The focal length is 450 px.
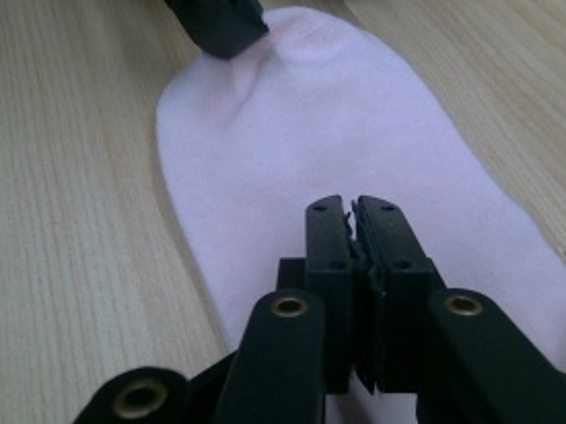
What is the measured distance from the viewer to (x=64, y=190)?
0.13m

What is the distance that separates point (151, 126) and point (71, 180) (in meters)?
0.03

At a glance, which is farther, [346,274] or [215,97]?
[215,97]

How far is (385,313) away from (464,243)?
59 mm

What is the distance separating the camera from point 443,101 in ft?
0.46

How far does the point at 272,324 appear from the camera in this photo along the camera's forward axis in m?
0.06

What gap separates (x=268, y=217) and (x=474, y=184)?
6.0cm

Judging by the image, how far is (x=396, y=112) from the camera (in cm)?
12.2

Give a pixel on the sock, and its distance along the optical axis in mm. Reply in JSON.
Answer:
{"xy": [340, 120], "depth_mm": 117}

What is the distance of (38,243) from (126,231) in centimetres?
2.3

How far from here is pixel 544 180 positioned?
0.12 metres

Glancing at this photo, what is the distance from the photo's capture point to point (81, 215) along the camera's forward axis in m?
0.13

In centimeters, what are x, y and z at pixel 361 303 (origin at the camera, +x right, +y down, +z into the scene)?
(1.3, 1.5, 7.4)

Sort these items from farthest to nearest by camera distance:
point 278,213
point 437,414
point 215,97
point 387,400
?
1. point 215,97
2. point 278,213
3. point 387,400
4. point 437,414

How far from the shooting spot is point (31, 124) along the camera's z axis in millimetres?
143

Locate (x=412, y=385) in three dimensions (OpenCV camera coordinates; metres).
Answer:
(0.020, 0.027, 0.068)

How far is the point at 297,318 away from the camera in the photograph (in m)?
0.06

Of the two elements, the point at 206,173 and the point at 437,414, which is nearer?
the point at 437,414
